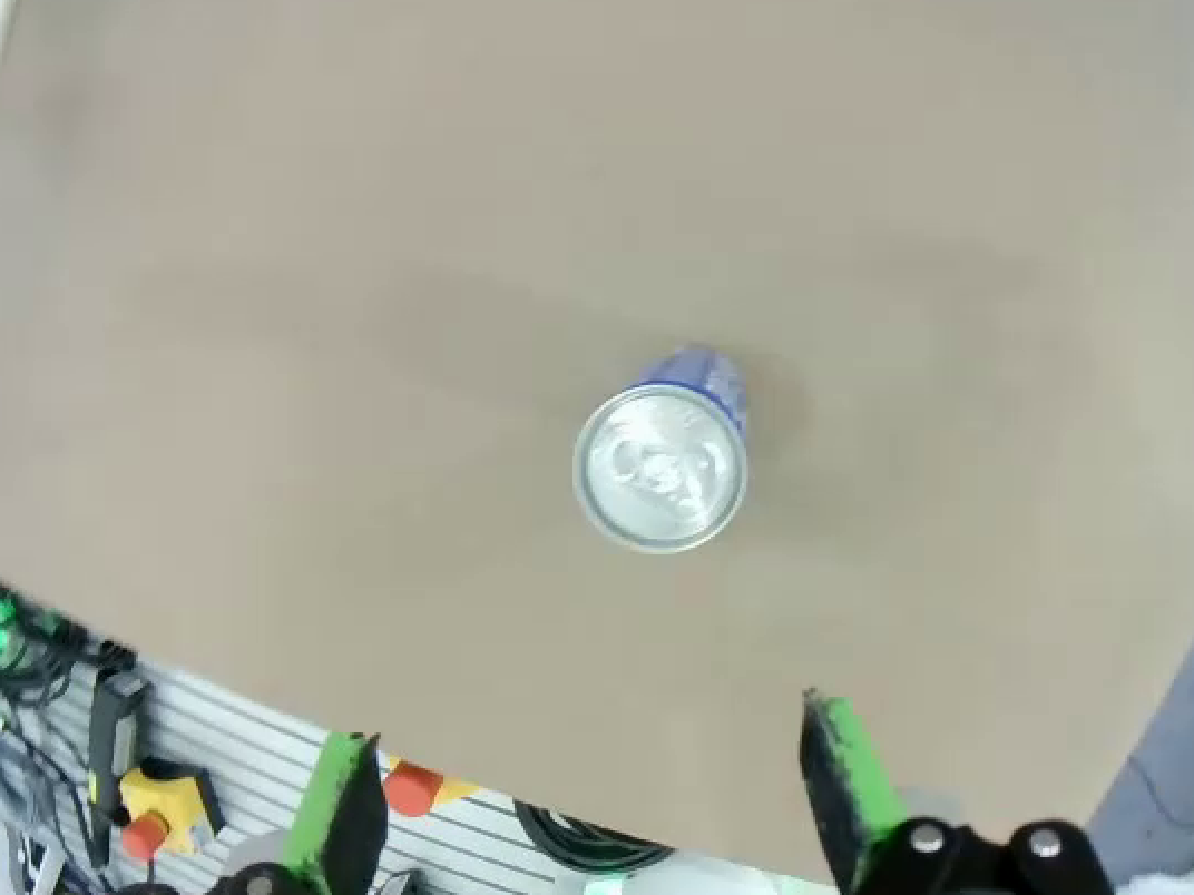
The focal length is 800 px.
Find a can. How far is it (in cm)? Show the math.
Position in the image: (660, 455)
Edge pixels: (575, 448), (745, 448)
Span in pixels = 745 - 575 = 170 px
Actual span ≈ 5.1 cm
Depth = focal length * actual span / span in pixels = 800 * 5.1 / 170 = 24.0 cm
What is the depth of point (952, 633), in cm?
37.7
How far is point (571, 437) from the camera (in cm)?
38.0
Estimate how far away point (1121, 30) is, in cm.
27.1
